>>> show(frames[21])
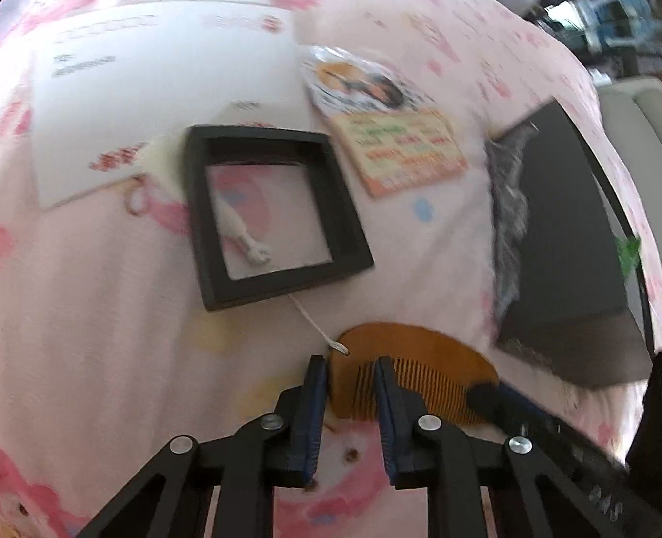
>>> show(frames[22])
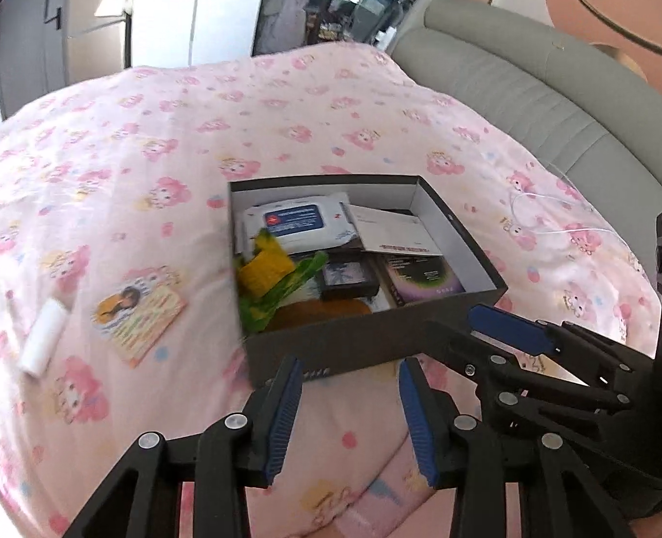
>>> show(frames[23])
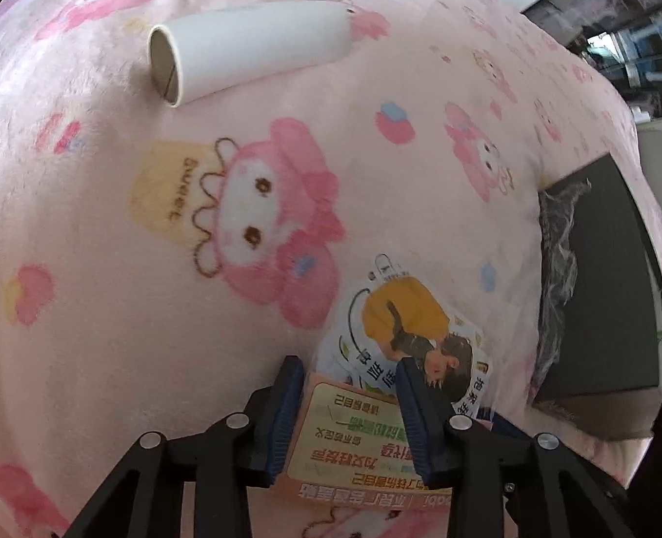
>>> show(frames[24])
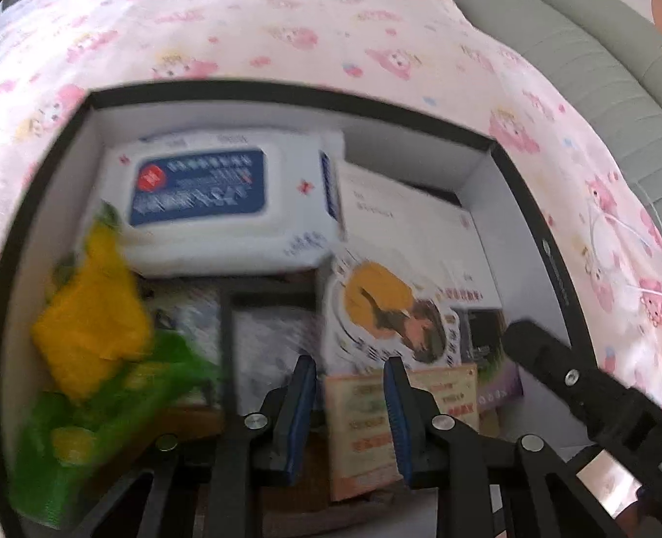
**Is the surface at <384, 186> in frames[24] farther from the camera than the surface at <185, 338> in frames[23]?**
Yep.

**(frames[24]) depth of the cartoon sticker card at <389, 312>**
~146 mm.

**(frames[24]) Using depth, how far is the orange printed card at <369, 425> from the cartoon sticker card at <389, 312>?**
~56 mm.

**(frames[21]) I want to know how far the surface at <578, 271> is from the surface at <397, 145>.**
~145 mm.

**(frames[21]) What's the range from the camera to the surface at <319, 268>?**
~122 mm.

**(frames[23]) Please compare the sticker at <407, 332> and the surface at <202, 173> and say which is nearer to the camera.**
The surface at <202, 173>.

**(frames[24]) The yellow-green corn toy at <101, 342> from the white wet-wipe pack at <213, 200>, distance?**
~86 mm.

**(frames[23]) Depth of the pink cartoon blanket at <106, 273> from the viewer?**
~81 mm.

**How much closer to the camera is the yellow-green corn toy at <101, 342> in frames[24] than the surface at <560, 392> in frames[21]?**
146 mm.

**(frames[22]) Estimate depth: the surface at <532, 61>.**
~592 mm.

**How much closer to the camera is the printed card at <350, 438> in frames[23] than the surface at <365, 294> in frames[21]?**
32 mm.

